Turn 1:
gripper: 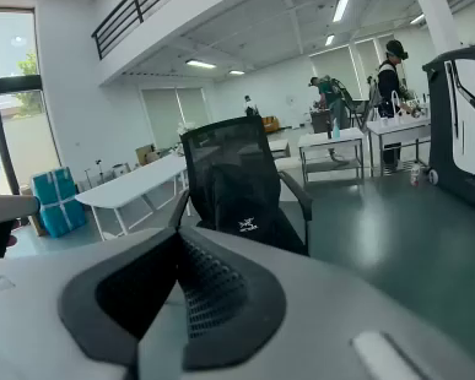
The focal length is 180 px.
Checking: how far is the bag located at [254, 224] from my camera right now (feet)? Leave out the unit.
2.4
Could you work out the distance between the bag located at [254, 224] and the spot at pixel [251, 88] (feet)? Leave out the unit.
18.9
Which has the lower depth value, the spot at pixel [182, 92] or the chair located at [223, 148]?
chair located at [223, 148]
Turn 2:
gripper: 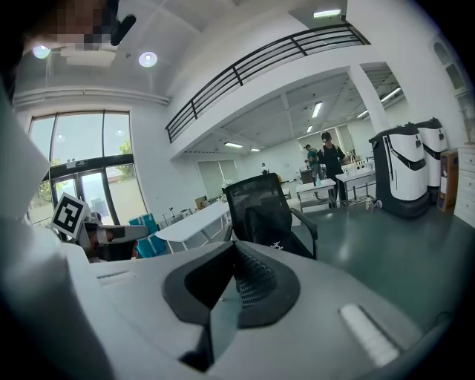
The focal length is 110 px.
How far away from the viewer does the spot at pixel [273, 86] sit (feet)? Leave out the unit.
5.1
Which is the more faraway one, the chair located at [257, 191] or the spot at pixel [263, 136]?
spot at pixel [263, 136]
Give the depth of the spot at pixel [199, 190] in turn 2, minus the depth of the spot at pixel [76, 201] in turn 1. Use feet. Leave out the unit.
8.1
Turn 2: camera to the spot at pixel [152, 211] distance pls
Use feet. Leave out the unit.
9.5
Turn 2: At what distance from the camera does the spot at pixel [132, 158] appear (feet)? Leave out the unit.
9.0
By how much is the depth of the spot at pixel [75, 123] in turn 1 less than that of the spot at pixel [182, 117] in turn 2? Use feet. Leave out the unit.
1.8
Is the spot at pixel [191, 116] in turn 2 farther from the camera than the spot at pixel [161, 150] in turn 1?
no
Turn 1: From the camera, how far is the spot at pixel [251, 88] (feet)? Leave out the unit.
17.9
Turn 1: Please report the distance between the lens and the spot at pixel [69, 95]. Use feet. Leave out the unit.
7.4
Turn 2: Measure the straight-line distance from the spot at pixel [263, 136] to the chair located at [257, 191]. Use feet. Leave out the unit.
15.3
